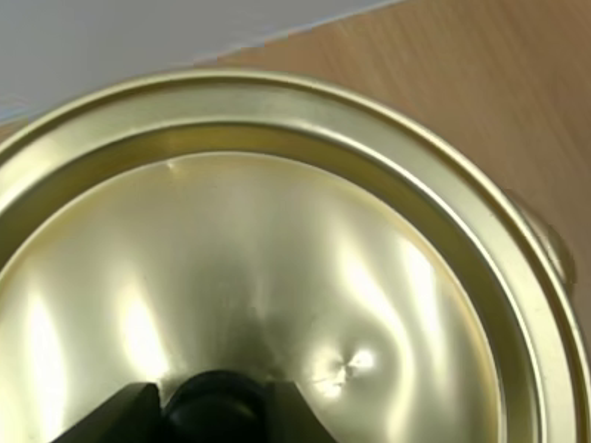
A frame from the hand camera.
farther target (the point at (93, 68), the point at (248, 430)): point at (93, 68)
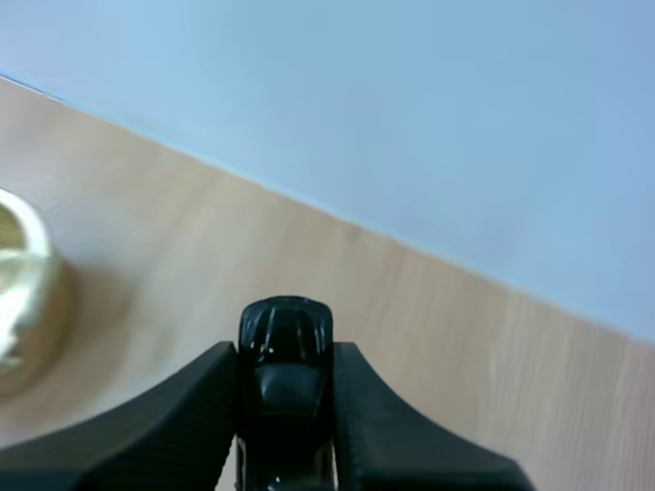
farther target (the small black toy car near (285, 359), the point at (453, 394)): point at (453, 394)
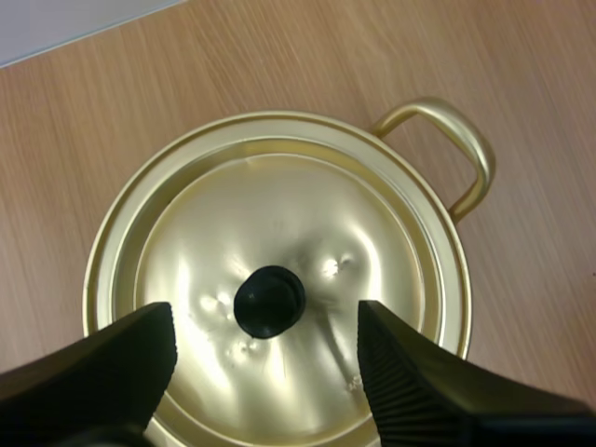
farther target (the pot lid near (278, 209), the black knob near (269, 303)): pot lid
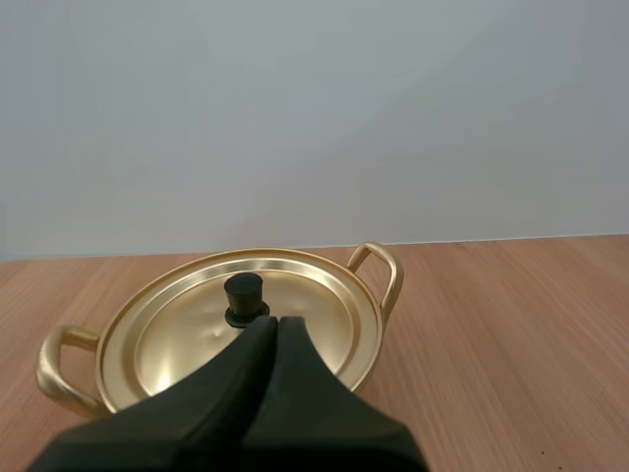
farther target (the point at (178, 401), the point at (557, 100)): point at (557, 100)
